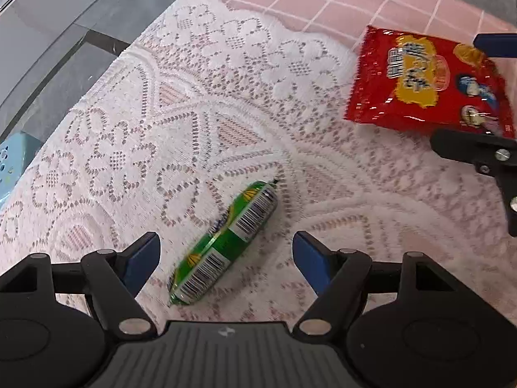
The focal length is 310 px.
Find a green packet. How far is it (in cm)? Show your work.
Location: (235, 230)
Edge pixels: (209, 228), (239, 255)
Apparent size = sqrt((239 - 209)^2 + (255 - 228)^2) = 40 px
Actual size: about 2.2 cm
Distance from the camera = focal length * actual size / apparent size = 310 * 2.2 / 40 = 17.1 cm
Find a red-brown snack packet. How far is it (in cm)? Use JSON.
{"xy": [422, 83], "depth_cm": 16.1}
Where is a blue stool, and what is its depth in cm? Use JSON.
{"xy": [8, 161], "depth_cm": 68.7}
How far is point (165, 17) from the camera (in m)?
0.298
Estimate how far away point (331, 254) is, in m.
0.104
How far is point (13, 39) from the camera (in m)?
1.012
